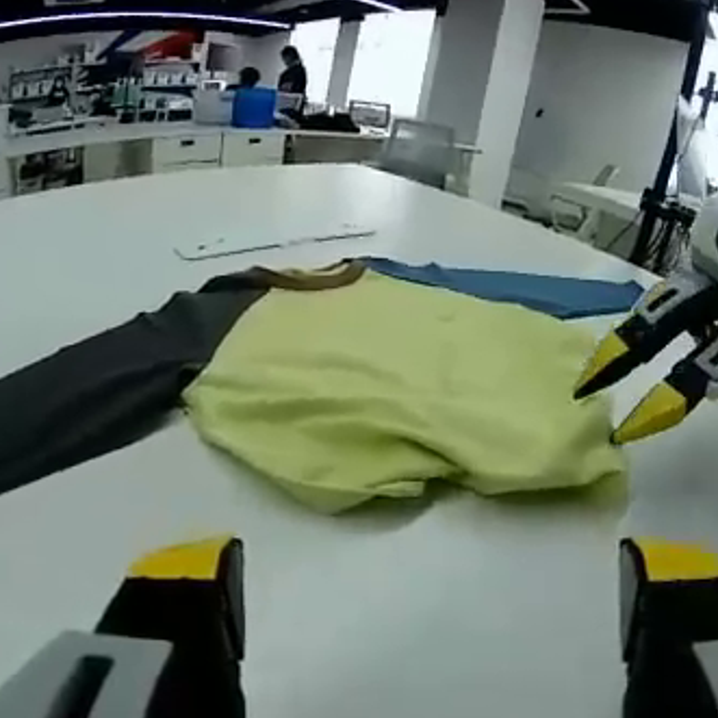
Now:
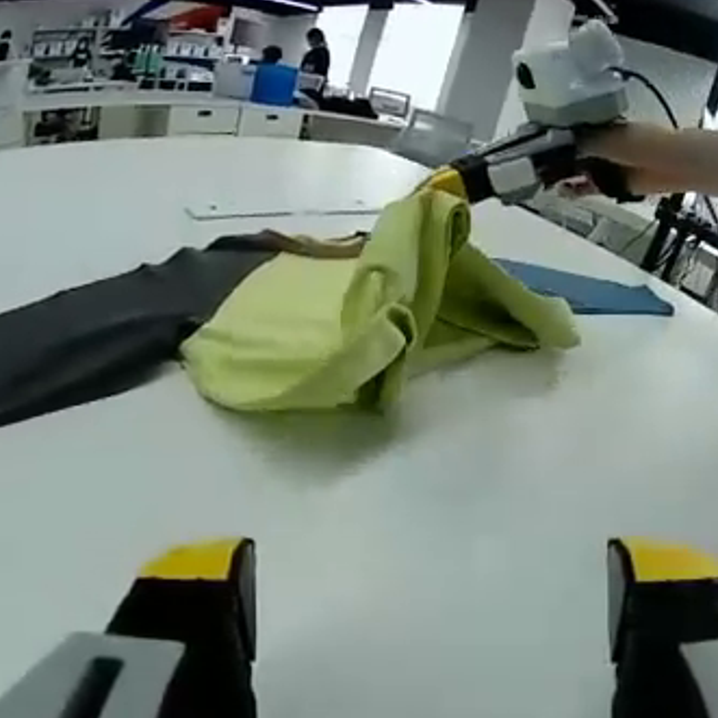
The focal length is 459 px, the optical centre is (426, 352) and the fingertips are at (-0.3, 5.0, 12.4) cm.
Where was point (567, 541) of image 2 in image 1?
[570, 549]
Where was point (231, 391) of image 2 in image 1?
[232, 435]
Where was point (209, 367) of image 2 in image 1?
[210, 413]
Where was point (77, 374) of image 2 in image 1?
[84, 430]
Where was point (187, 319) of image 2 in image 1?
[187, 366]
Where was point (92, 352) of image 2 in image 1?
[98, 406]
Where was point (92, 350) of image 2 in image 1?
[97, 404]
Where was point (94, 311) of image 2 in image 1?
[97, 364]
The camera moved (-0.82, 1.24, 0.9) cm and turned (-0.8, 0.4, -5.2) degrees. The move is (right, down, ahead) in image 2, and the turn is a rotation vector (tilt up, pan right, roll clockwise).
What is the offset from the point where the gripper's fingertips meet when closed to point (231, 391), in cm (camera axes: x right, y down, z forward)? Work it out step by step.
Same point in image 1: (232, 435)
Lens distortion: too large to triangulate
Depth: about 22.9 cm
Right of the camera: about -10.4 cm
Down from the camera: about 2.1 cm
From the fingertips = (right, down, depth) - fingertips = (-10.4, 2.1, 22.9) - (-0.3, 5.0, 12.4) = (-10.1, -2.9, 10.5) cm
Between the fingers? no
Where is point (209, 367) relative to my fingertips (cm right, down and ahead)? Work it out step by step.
Same point in image 1: (210, 413)
Lens distortion: too large to triangulate
Depth: about 23.9 cm
Right of the camera: about -12.3 cm
Down from the camera: about 0.9 cm
From the fingertips = (right, down, depth) - fingertips = (-12.3, 0.9, 23.9) - (-0.3, 5.0, 12.4) = (-12.0, -4.1, 11.5) cm
Between the fingers? no
